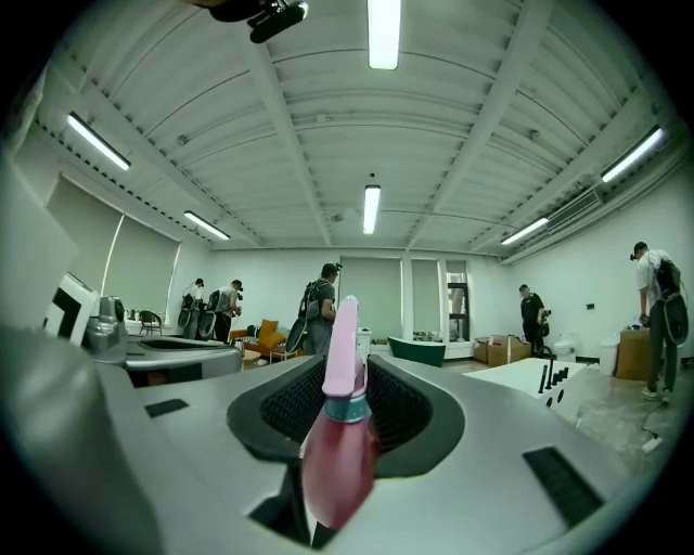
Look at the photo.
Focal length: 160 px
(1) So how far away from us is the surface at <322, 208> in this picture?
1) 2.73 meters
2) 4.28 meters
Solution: 1
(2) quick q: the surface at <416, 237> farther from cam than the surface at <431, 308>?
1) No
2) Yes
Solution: 1
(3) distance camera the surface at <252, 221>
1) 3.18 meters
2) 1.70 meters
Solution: 1
